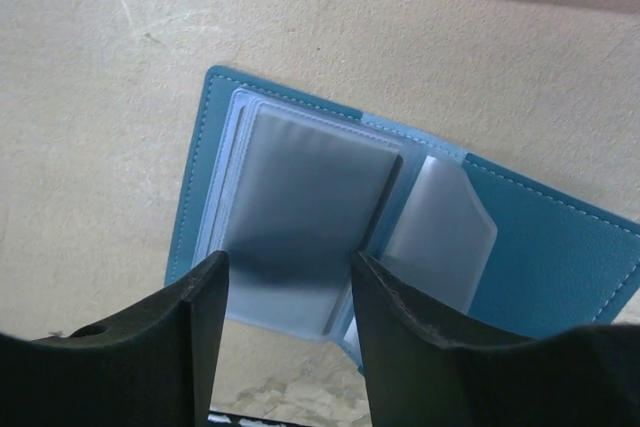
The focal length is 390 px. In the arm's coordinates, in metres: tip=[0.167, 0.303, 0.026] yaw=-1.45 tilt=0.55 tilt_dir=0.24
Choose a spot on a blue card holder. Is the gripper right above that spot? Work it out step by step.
Blue card holder: at (572, 260)
Spot straight below the gripper: (291, 249)
Gap right in the image ≈ 0.118 m
Gap up in the image ≈ -0.005 m
Image right, in the arm's axes = (cos(yaw), sin(yaw)) = (cos(-1.45), sin(-1.45)) = (0.121, -0.993)
Image up, in the arm's axes = (-sin(yaw), cos(yaw)) = (0.993, 0.121)
Move = gap right × image right + gap up × image up = 0.118 × (0.121, -0.993) + (-0.005) × (0.993, 0.121) = (0.009, -0.118) m
Goal = tip + move = (0.167, 0.303) + (0.009, -0.118) = (0.176, 0.185) m
Distance to move = √(0.009² + (-0.118)²) = 0.118 m
Lined up (within 0.02 m)? 0.118 ≥ 0.02, so no
